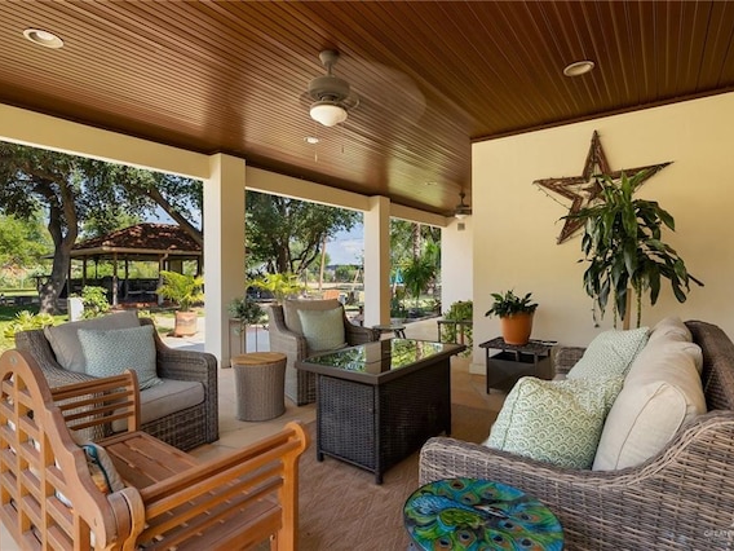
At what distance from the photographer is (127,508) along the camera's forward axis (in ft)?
3.24

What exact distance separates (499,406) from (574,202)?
88.3 inches

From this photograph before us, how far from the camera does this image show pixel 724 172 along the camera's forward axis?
3.62 metres

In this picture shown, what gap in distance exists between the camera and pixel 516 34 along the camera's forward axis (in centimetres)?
267

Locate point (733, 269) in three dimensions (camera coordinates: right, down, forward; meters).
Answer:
(3.22, -0.05, 3.59)

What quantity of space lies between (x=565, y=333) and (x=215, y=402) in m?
3.50

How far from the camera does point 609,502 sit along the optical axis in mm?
1129

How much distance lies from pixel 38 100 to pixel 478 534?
15.4 ft

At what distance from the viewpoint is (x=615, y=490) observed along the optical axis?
1.12 metres

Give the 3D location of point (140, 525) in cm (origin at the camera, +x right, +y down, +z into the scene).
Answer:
(-56, 62, 100)

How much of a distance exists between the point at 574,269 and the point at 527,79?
199 cm

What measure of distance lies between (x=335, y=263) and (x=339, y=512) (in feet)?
39.8

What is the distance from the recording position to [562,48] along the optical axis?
2.87 meters

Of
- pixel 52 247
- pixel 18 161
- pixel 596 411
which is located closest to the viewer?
pixel 596 411

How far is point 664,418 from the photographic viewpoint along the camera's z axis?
1131 mm

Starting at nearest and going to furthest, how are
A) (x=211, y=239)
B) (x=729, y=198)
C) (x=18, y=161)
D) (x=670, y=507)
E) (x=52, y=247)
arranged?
1. (x=670, y=507)
2. (x=729, y=198)
3. (x=211, y=239)
4. (x=18, y=161)
5. (x=52, y=247)

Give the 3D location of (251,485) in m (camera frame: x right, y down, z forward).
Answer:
(-0.38, 0.70, 1.35)

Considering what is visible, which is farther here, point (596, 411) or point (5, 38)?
point (5, 38)

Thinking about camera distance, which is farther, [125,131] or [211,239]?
[211,239]

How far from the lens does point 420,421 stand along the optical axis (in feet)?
9.04

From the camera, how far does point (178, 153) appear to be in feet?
16.3

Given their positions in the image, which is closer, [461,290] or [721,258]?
[721,258]

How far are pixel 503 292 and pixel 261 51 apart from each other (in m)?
3.46
